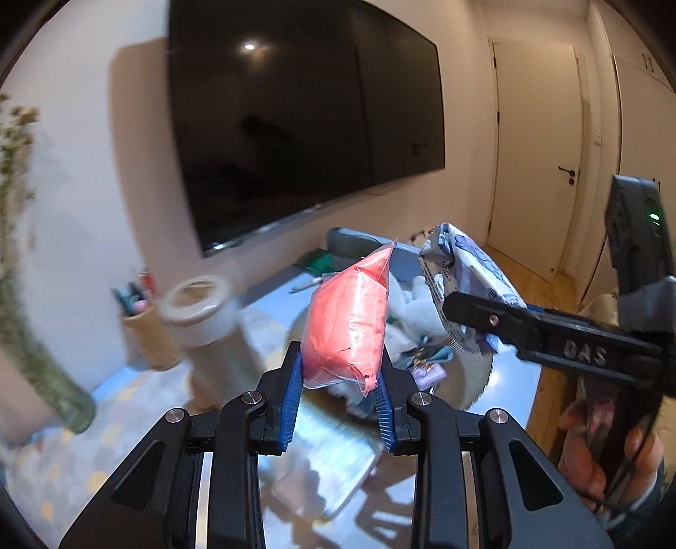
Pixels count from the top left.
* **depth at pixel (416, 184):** 0.933 m
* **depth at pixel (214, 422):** 0.067 m
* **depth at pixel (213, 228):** 0.342 m
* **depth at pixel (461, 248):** 0.147 m
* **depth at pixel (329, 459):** 0.194 m
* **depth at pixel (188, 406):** 0.294 m
